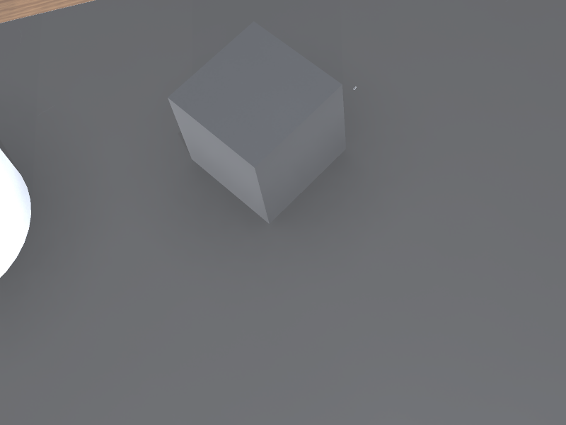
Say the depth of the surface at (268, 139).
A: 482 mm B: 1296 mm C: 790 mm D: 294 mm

D: 294 mm

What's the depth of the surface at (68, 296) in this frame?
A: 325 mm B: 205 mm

A: 325 mm

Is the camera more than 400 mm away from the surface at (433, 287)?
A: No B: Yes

A: No

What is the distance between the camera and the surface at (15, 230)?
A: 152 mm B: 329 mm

B: 329 mm

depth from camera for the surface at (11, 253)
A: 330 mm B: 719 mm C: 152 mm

A: 330 mm

